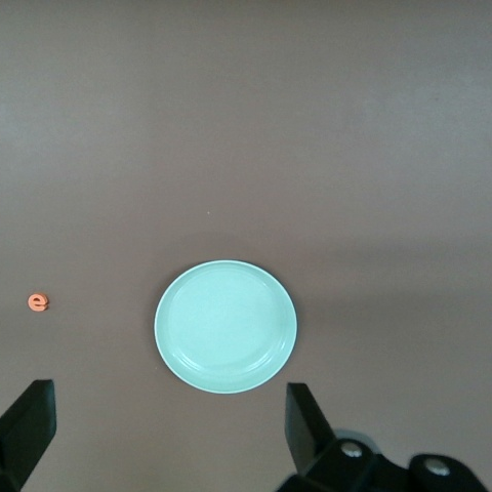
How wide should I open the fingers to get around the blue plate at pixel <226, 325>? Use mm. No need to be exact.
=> approximately 197 millimetres
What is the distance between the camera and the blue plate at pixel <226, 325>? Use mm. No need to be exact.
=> approximately 572 millimetres
